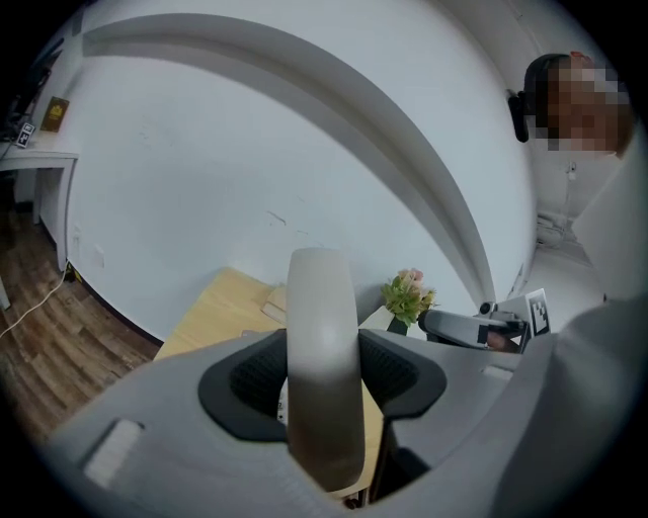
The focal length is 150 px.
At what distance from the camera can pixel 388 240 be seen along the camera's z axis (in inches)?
26.68

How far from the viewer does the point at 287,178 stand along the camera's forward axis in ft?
1.63

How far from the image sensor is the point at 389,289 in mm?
434

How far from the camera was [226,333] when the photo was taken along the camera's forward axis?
12.09 inches

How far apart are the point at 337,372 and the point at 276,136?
25.02 inches

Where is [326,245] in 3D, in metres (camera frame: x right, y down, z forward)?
(0.011, -0.049, 0.613)

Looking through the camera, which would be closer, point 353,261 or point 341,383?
point 341,383

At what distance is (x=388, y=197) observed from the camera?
2.006 ft

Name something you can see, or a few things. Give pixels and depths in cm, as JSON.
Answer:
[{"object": "white handset", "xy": [321, 335], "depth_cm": 8.8}]

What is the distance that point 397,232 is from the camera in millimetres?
677

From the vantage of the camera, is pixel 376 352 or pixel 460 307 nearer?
pixel 376 352

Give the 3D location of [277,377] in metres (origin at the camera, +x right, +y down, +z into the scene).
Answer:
(-0.028, 0.074, 0.077)

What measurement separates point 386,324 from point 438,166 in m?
0.62

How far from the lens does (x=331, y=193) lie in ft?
1.81

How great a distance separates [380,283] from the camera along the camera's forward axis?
2.443ft

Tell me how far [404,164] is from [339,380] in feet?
2.57

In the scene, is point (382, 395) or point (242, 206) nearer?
point (382, 395)

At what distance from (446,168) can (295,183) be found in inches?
22.75
